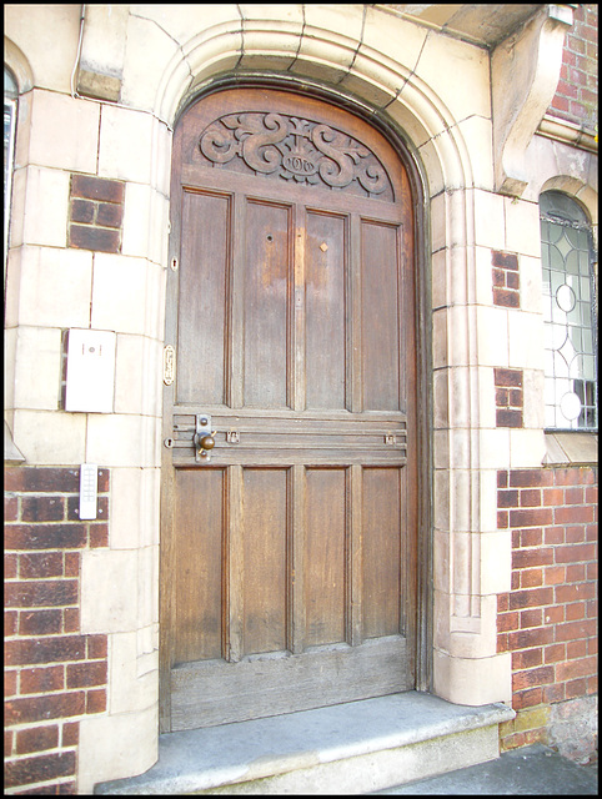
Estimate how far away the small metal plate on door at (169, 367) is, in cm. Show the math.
Opposite edges: (169, 344), (169, 386)
Actual span ≈ 19.2 cm
Span in pixels = 386 − 344 = 42 px
Focal length ≈ 610 px
Depth = focal length × actual span ÷ span in pixels = 610 × 19.2 ÷ 42 = 278.9 cm
